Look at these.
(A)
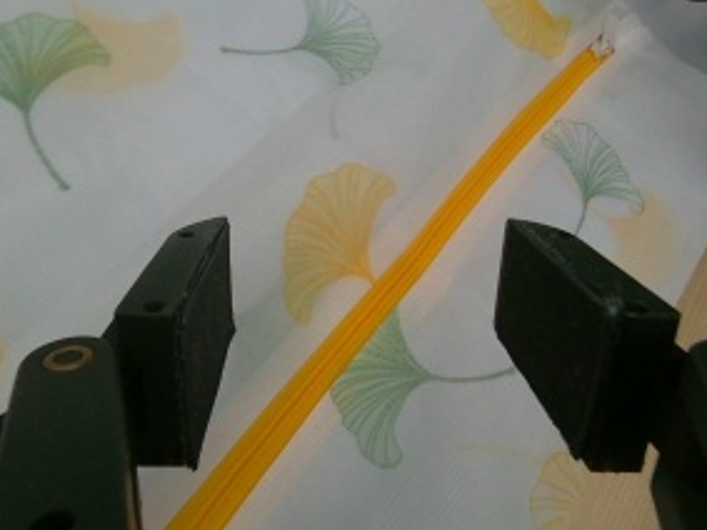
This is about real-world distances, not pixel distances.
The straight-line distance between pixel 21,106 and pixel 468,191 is 0.156 m.
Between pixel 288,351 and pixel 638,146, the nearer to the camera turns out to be pixel 288,351.
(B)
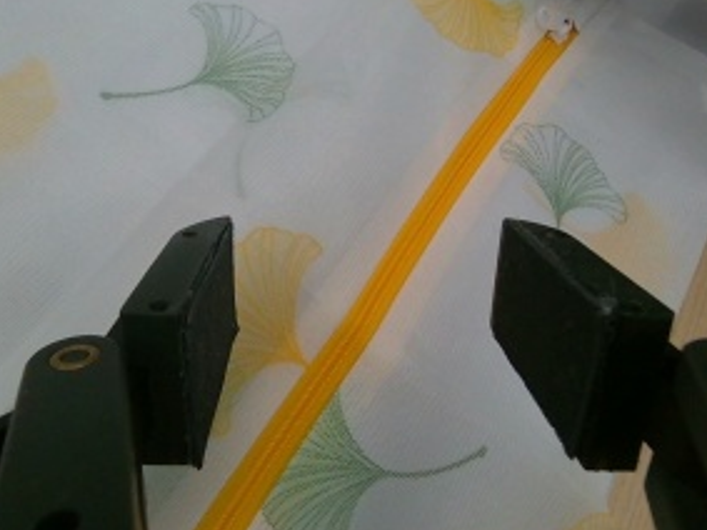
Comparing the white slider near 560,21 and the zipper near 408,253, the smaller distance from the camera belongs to the zipper.
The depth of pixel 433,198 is 0.181 m.
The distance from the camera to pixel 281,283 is 0.157 m.
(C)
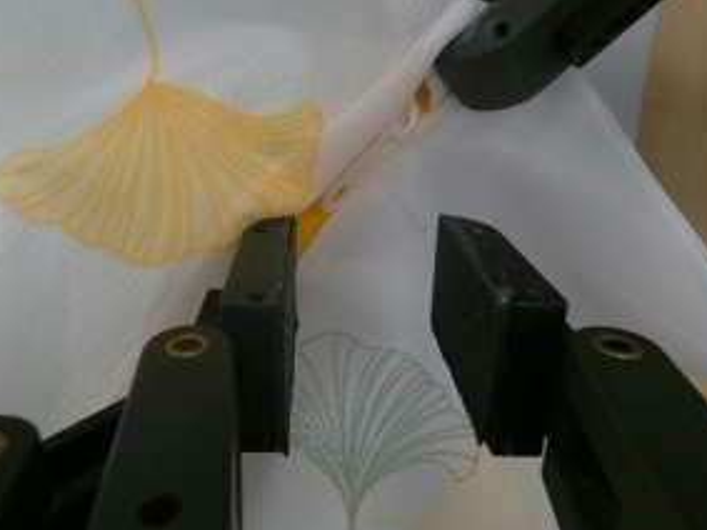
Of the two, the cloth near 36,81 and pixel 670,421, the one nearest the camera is pixel 670,421.
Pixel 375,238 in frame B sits 0.171 m from the camera.
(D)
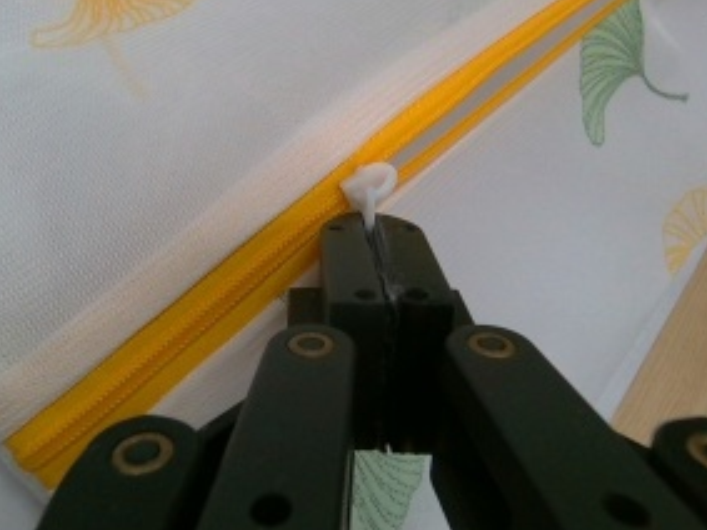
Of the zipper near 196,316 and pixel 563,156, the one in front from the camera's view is the zipper near 196,316.
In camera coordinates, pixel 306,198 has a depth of 0.121 m.
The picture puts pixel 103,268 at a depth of 0.094 m.
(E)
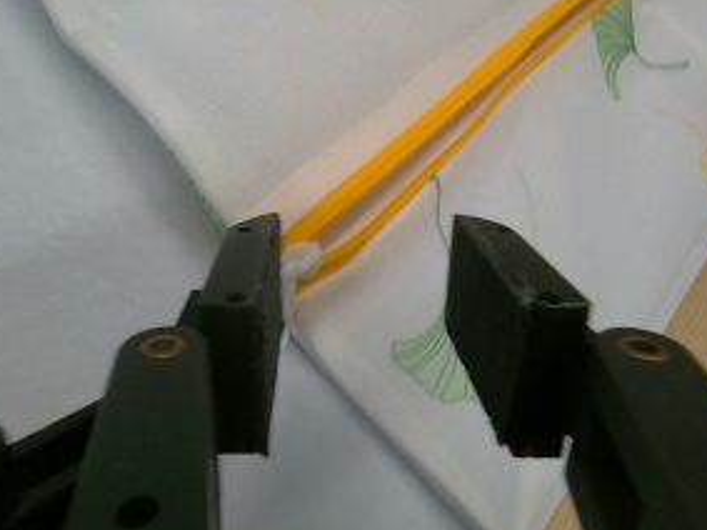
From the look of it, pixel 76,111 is 0.124 m from the camera.
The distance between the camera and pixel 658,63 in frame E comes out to 0.228 m.
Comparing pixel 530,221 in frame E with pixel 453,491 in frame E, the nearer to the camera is pixel 453,491 in frame E.
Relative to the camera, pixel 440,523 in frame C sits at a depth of 0.126 m.
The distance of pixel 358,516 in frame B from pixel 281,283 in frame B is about 0.066 m.
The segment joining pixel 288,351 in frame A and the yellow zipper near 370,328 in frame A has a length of 0.028 m.
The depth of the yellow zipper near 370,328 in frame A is 0.177 m.
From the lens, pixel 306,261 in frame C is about 0.123 m away.
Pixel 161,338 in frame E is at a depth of 0.070 m.
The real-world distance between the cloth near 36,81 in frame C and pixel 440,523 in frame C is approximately 0.135 m.
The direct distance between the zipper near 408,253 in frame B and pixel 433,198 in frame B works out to 0.022 m.
